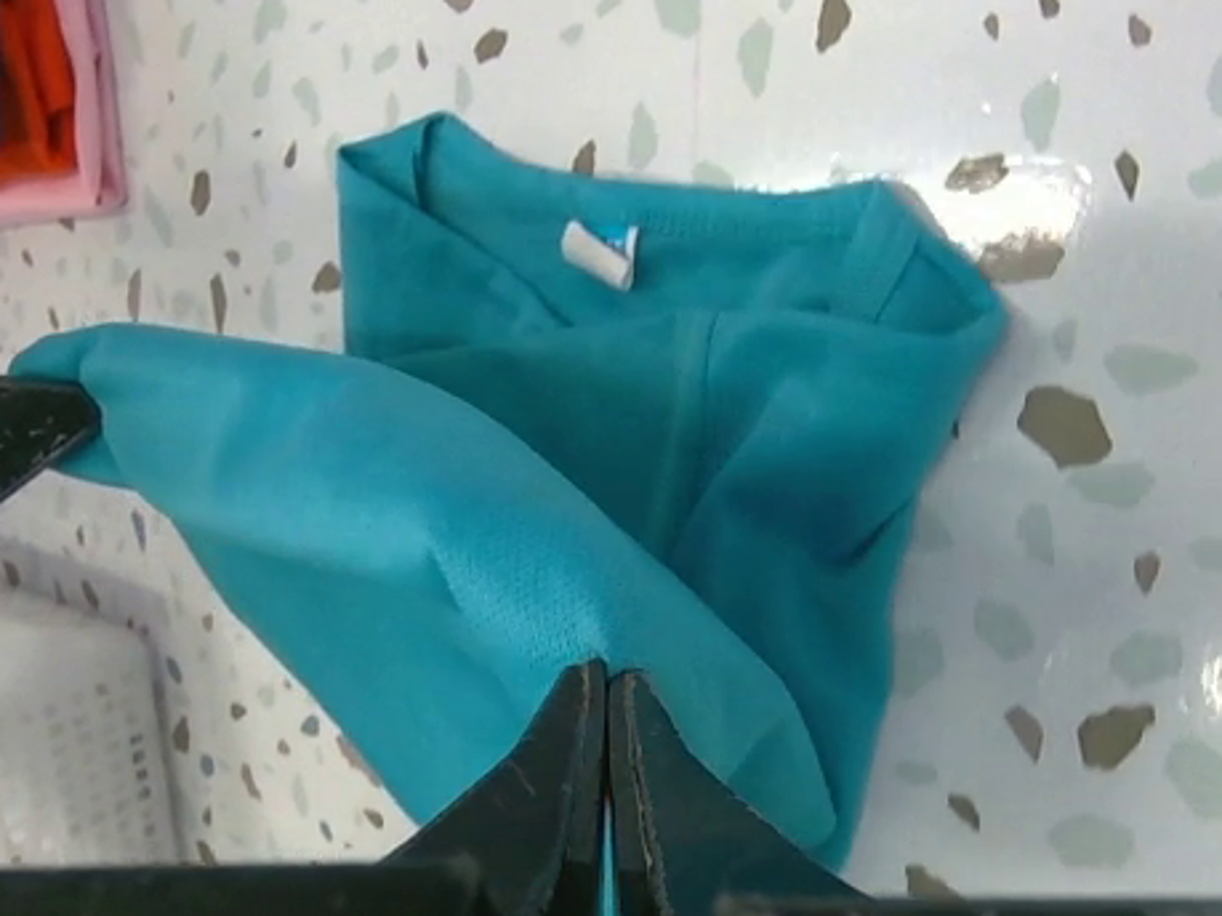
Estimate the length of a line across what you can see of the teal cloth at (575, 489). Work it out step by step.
True span ≈ 20.3 cm
Endpoints: (106, 417), (903, 540)
Apparent span = √((903 - 106)² + (540 - 417)²) = 806 px
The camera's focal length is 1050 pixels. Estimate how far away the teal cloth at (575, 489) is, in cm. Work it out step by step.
Depth = focal length × true span / apparent span = 1050 × 20.3 / 806 = 26.4 cm
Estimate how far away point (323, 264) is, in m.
0.384
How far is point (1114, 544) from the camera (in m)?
0.226
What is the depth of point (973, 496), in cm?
24.5
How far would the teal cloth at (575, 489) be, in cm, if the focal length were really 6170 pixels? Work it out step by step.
Depth = focal length × true span / apparent span = 6170 × 20.3 / 806 = 155.4 cm
